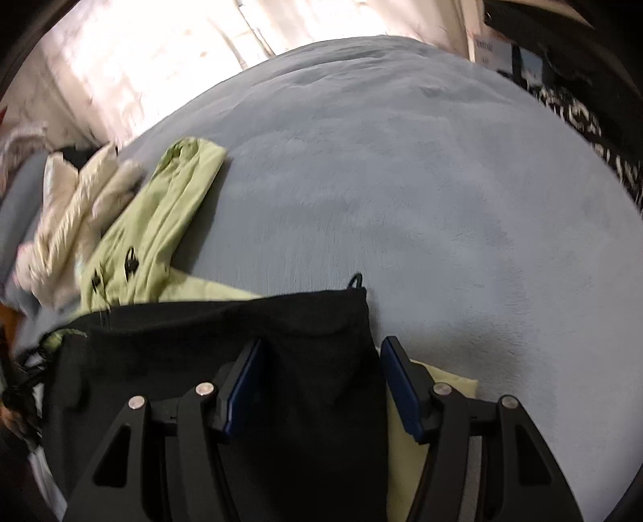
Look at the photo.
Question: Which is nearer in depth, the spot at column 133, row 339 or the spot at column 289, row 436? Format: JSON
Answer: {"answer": "spot at column 289, row 436"}

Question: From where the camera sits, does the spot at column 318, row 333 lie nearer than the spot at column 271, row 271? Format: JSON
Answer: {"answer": true}

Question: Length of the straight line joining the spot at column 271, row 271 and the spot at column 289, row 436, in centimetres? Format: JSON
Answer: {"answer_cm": 10.4}

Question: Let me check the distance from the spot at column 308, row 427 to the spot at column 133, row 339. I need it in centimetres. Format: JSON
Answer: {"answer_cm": 13.5}

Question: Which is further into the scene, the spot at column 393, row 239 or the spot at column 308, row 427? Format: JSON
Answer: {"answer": "spot at column 393, row 239"}

